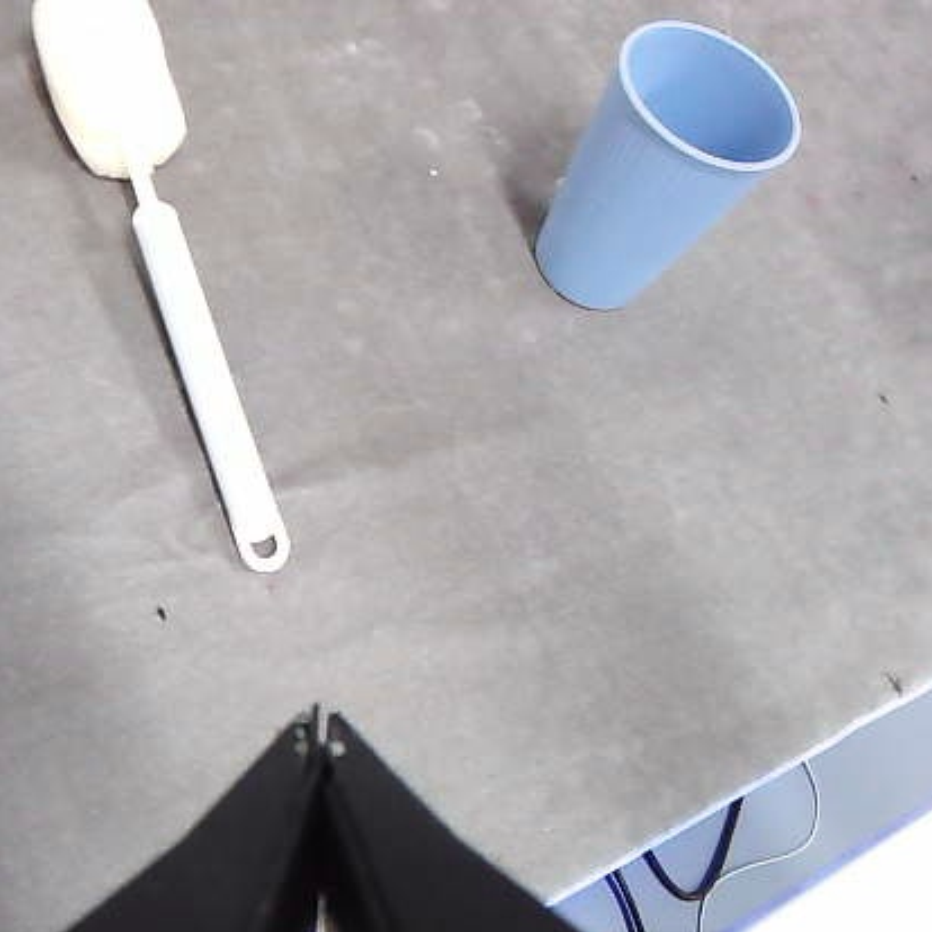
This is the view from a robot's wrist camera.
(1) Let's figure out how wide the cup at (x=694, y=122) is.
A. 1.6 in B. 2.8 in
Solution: B
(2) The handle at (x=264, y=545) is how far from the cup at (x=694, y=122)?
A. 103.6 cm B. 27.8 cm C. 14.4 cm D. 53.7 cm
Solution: B
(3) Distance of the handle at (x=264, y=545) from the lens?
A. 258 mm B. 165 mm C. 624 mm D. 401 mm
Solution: D
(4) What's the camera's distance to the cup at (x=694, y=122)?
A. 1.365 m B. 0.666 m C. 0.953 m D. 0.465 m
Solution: D
